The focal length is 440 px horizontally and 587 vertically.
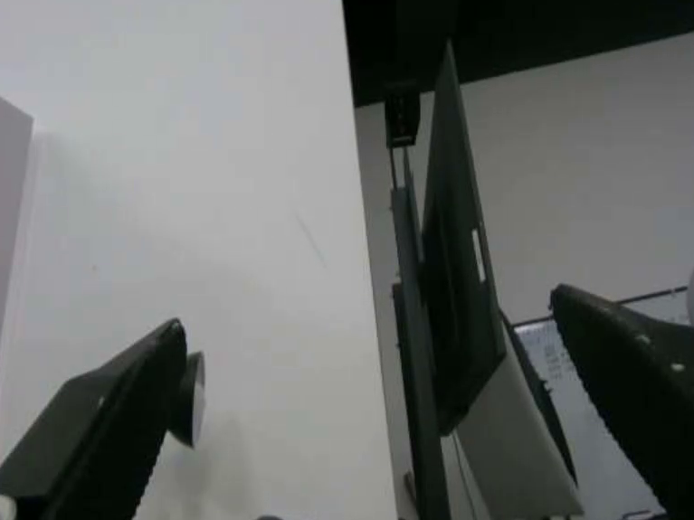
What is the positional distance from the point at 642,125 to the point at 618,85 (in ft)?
0.926

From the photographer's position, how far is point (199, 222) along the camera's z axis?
3.272ft

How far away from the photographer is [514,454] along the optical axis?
1819mm

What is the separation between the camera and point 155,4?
3.816 ft

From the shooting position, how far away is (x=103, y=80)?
1115mm

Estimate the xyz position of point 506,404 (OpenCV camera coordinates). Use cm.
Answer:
(63.4, 43.3, 176.2)

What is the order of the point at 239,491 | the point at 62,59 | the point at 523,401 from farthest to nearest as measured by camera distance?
the point at 523,401
the point at 62,59
the point at 239,491

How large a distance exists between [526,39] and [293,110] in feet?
9.371

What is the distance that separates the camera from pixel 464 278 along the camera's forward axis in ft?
3.016

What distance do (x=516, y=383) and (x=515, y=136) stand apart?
195.8 centimetres

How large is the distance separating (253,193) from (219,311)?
0.217 metres

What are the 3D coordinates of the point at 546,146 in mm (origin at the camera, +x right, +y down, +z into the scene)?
(1422, -604, 3207)

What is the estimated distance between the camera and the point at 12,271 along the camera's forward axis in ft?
3.264

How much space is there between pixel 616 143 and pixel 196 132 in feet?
10.229

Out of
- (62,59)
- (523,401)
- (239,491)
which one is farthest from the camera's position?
(523,401)

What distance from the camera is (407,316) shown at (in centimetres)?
105.2

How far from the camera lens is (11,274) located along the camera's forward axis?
991 mm

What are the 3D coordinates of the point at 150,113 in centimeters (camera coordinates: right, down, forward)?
(-48.6, -27.3, 107.9)

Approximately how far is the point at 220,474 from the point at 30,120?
0.816 m

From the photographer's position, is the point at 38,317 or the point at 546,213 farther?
the point at 546,213

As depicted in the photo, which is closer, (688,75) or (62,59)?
(62,59)

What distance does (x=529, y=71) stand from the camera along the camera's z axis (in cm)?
337.2

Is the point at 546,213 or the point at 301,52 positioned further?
the point at 546,213
